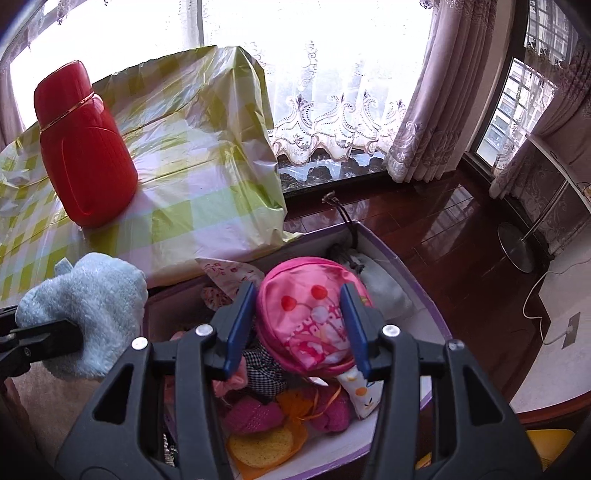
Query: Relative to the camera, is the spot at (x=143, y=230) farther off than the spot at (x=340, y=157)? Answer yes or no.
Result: no
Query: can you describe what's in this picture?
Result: black gripper jaws hold a round pink patterned bag over a bin of mixed cloth items, beside a table with a checked cover and a red flask, in a room with lace curtains and a dark shiny floor.
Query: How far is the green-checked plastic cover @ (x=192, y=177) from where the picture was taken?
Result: ~0.30 meters
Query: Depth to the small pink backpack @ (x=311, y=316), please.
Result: ~0.11 meters
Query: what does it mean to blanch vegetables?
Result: boil them briefly, then cool them in ice water
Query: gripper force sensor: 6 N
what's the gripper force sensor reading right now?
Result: it's reading 6 newtons.
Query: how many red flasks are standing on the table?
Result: just one
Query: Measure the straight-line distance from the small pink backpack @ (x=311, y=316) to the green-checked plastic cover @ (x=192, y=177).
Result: ~0.28 meters
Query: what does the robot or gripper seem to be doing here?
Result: it seems to be picking up a pink bag from, or putting it into, a bin of soft items.
